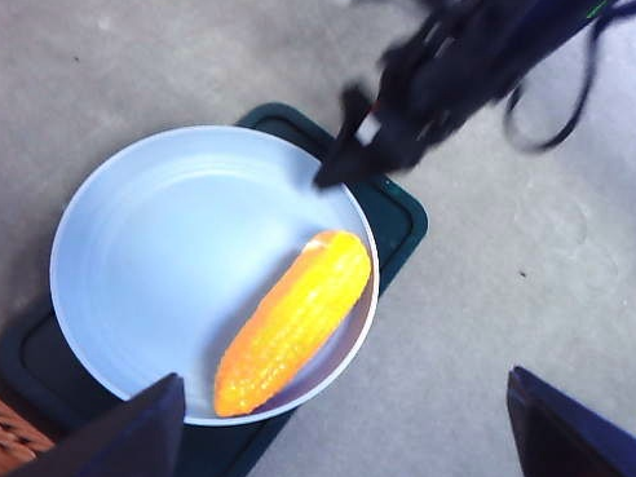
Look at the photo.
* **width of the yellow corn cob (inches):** 1.8
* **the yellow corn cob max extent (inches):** 5.4
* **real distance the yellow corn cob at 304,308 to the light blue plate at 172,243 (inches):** 4.4
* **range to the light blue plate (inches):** 15.8
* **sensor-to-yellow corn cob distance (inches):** 13.9
